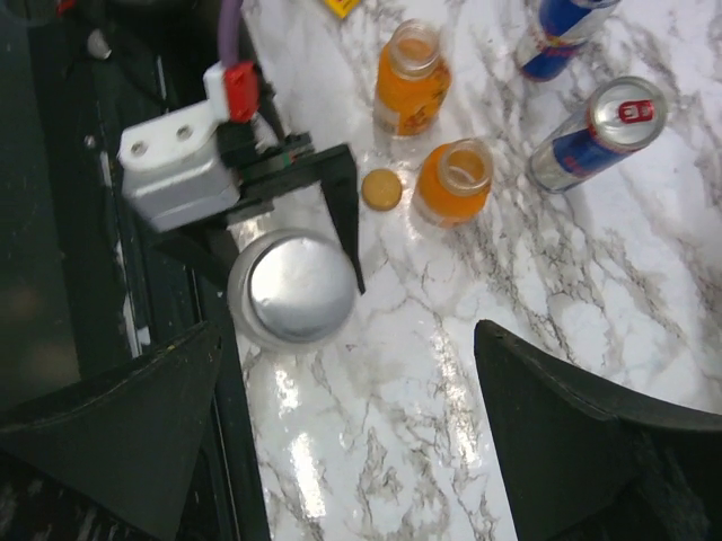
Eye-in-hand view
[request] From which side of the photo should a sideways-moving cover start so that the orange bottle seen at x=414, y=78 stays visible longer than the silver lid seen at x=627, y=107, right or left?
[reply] right
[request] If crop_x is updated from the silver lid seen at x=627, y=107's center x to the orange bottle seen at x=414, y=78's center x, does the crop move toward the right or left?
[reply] left
